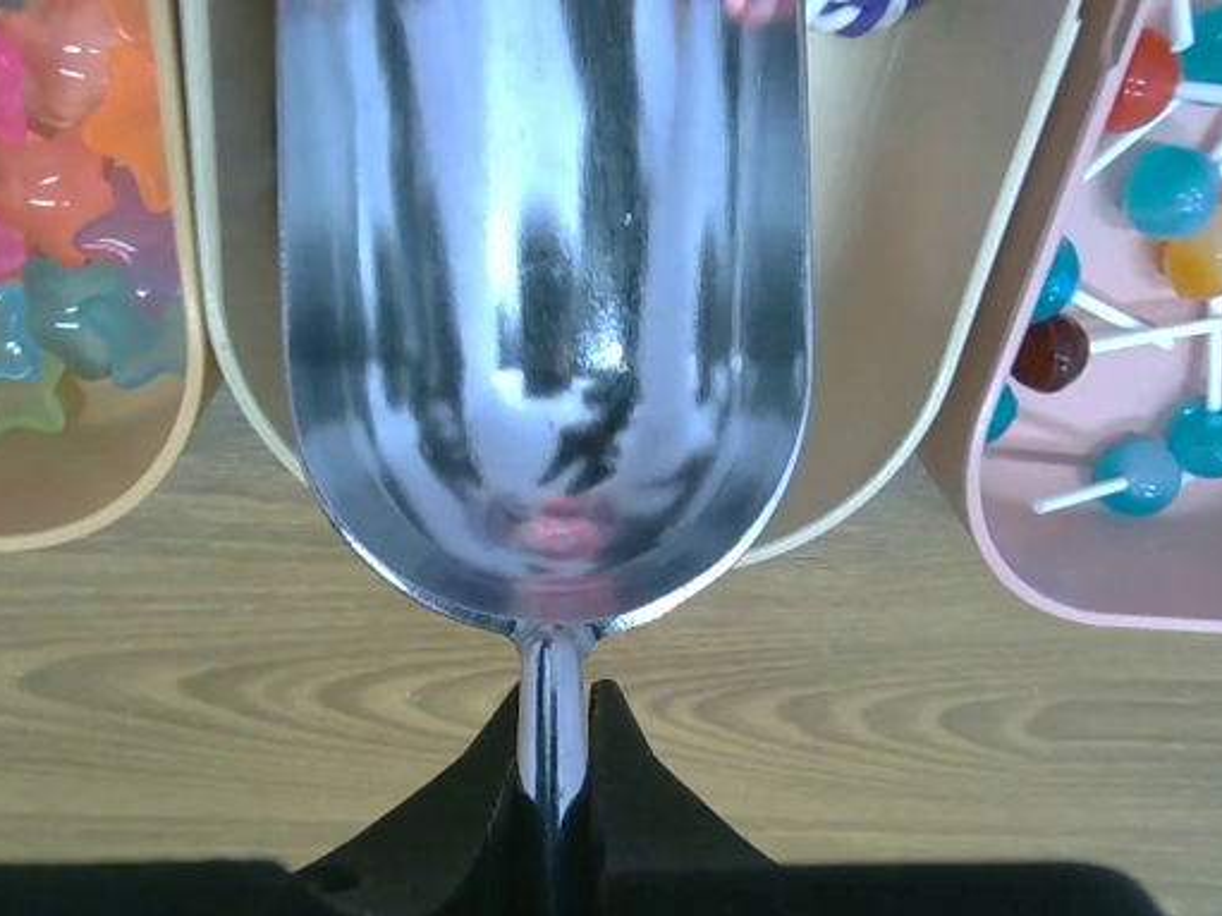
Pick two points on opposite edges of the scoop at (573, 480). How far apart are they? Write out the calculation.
Physical size: about 5.4 cm
Endpoints: (309, 480), (785, 480)
Size in pixels = 785 - 309 = 476 px
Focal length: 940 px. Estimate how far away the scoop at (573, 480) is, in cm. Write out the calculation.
Depth = focal length * physical size / size in pixels = 940 * 5.4 / 476 = 10.7 cm
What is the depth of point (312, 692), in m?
0.214
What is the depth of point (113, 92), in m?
0.136
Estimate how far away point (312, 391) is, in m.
0.103
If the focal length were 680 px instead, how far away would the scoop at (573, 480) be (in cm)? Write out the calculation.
Depth = focal length * physical size / size in pixels = 680 * 5.4 / 476 = 7.7 cm
